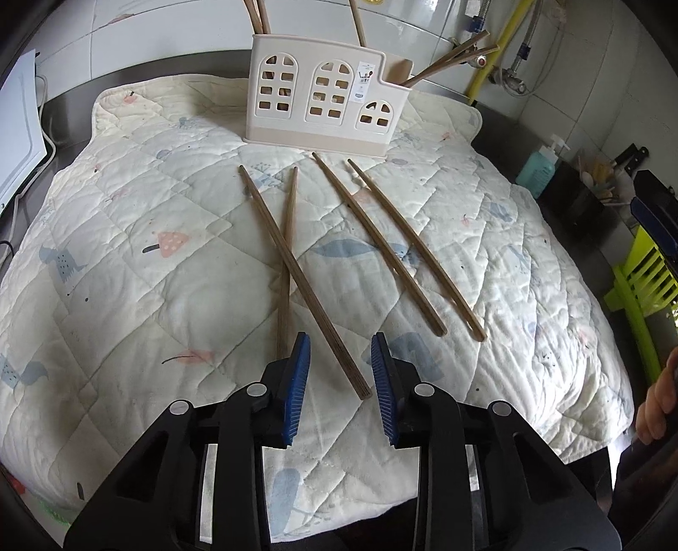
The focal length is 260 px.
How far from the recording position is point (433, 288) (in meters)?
0.198

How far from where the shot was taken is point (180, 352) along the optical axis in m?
0.124

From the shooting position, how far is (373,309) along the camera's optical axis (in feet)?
0.573

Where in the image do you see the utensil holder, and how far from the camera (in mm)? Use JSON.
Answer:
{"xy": [325, 91], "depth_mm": 241}

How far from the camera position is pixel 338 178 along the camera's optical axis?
0.263 meters

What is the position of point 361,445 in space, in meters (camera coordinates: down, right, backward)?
(0.091, 0.011, -0.117)

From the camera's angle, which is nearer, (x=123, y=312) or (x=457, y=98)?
(x=123, y=312)

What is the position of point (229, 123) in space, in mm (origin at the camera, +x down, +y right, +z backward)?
(-218, -163, -309)

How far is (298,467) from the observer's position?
0.103 metres

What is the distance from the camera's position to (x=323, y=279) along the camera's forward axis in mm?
179

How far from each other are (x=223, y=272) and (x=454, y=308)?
173 millimetres

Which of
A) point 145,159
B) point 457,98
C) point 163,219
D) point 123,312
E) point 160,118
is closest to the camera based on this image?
point 123,312

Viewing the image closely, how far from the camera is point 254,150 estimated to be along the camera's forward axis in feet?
0.890

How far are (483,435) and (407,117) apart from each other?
518 millimetres

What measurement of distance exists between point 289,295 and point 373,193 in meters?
0.150

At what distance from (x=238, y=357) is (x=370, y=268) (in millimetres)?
114

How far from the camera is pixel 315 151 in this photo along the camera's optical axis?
0.969 feet

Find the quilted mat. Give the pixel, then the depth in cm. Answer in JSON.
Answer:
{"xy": [139, 236], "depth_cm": 16.1}

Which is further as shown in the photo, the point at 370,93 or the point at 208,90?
the point at 208,90
